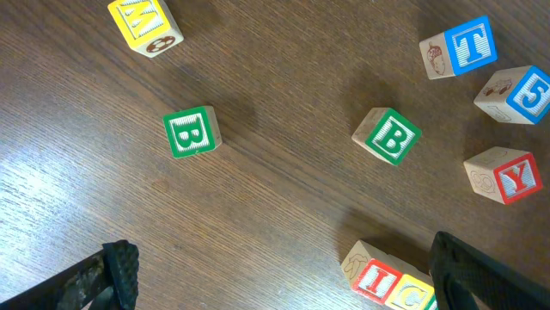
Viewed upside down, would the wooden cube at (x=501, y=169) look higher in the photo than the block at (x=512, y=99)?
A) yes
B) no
A)
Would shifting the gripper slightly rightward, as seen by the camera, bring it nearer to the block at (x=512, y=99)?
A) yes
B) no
A)
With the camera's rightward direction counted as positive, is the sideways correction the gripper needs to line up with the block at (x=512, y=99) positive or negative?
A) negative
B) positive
B)
